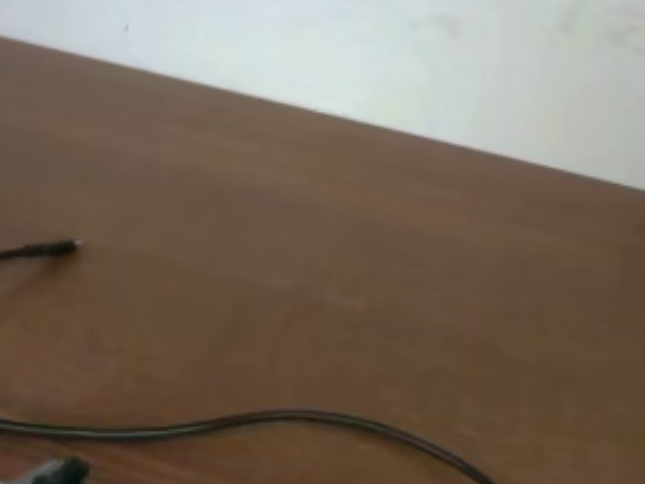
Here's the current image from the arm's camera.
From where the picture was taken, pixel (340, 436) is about 0.331 m away.
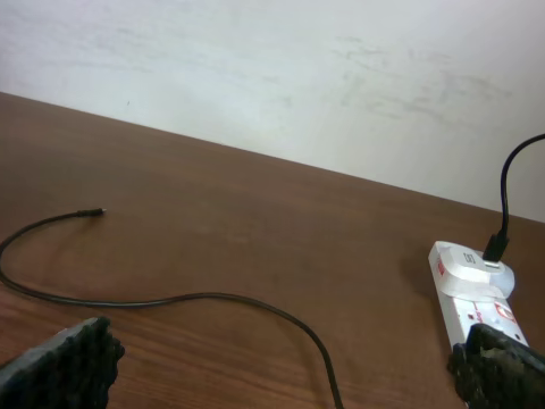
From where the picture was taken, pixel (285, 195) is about 0.522 m away.
